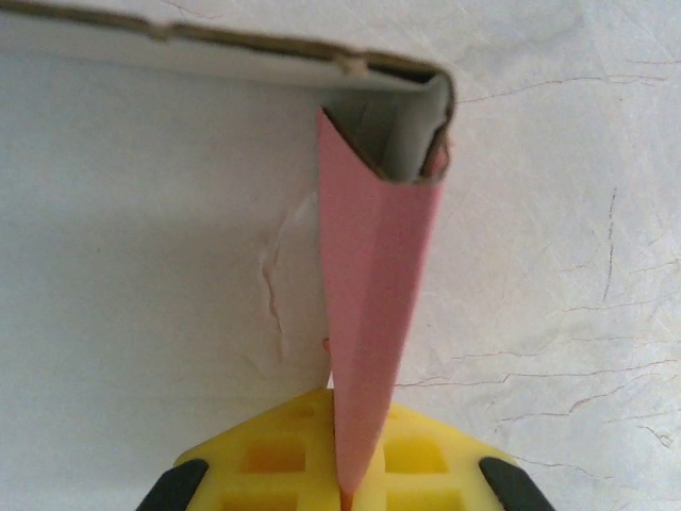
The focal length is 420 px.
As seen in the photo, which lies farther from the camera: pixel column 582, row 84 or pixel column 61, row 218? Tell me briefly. Pixel column 582, row 84 is deeper.
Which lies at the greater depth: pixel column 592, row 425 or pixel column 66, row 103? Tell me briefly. Pixel column 592, row 425, it's more distant.
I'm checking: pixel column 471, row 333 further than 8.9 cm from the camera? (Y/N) Y
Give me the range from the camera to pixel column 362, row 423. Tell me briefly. 6.3 cm from the camera.
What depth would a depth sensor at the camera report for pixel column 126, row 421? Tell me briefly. Pixel column 126, row 421 sits about 12.2 cm away.
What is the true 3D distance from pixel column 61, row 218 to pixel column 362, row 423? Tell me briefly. The distance is about 10.2 cm.
